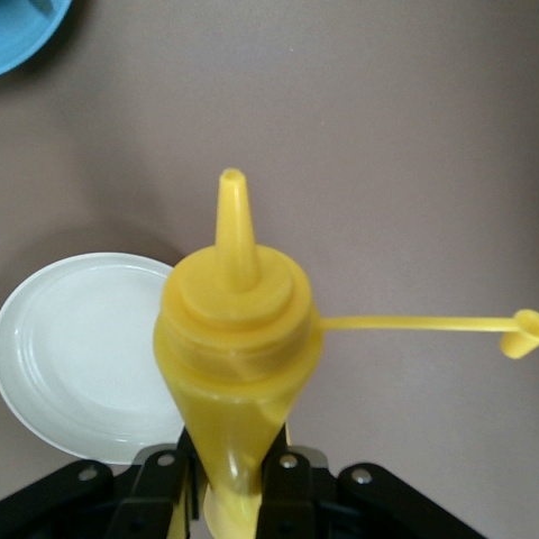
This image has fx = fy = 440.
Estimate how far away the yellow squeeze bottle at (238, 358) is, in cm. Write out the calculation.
Actual span ≈ 3.9 cm
Endpoints: (155, 328), (305, 383)
Apparent span = √((305 - 155)² + (383 - 328)²) = 160 px
Depth = focal length × actual span / apparent span = 440 × 3.9 / 160 = 10.7 cm
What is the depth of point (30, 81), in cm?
29.5
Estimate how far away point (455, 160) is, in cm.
34.1
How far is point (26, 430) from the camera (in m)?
0.40
